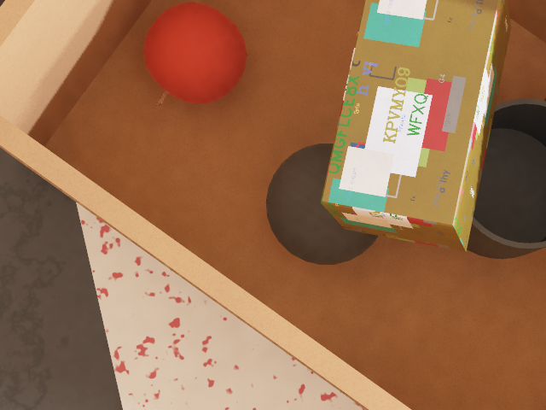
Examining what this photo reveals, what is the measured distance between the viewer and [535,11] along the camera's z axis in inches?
33.98

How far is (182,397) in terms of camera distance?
88.5 cm

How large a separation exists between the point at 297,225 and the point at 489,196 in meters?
0.134

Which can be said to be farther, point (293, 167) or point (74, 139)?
point (74, 139)

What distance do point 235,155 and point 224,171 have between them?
0.040 ft

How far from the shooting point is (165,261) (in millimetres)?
673

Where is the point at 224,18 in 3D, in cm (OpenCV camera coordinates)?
(-2.8, -11.0, 85.8)

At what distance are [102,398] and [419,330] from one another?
0.646 ft

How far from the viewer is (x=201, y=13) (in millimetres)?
850

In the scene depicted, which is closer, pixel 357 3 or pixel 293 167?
pixel 293 167

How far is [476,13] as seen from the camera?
733 millimetres

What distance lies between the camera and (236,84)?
0.872 m

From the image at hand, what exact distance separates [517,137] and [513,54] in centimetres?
5.2

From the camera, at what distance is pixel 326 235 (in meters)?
0.827

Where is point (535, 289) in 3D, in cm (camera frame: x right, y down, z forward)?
(16.0, 5.2, 88.9)

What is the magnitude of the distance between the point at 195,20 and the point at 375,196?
18.5 centimetres

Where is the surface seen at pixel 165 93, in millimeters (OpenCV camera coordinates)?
(-64, -66, 868)

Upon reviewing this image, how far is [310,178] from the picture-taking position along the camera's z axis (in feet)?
2.714

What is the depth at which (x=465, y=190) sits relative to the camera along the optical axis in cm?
73.5

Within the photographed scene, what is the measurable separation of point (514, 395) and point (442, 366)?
47 mm
